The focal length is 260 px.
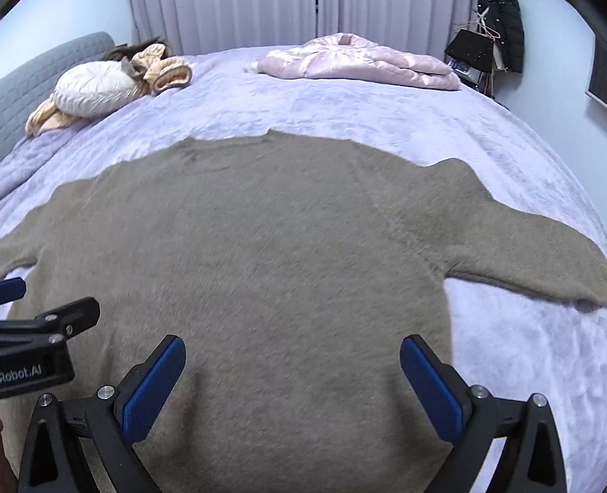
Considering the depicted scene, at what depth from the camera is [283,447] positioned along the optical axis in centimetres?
10.1

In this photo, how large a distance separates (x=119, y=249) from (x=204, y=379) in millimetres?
151

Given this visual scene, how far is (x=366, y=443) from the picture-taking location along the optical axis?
101 mm

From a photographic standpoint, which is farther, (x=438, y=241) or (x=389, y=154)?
(x=389, y=154)

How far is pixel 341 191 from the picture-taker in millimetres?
227

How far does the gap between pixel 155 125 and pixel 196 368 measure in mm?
468

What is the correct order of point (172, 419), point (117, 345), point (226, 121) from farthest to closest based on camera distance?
1. point (226, 121)
2. point (117, 345)
3. point (172, 419)

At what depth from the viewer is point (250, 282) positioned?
6.56 inches

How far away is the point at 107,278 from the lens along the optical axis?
0.168 m

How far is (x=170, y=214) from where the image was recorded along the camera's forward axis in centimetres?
21.7

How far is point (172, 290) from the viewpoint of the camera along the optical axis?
162mm

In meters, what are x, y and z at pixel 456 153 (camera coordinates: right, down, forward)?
(0.223, -0.139, 0.307)

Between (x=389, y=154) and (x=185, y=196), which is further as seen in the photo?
(x=389, y=154)

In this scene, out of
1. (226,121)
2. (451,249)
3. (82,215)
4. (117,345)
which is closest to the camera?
(117,345)

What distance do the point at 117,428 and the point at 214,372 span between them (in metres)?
0.090

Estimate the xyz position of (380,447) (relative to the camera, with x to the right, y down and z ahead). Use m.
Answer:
(0.042, 0.103, 0.098)

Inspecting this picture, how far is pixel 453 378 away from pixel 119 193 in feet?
1.139

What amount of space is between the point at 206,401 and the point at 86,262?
0.184 meters

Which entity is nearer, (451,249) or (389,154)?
(451,249)

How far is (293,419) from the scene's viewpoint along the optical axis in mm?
111

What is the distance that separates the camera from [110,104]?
53.6cm

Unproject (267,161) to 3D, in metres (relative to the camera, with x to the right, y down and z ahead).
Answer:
(-0.038, -0.094, 0.268)

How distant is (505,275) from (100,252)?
35.9 cm
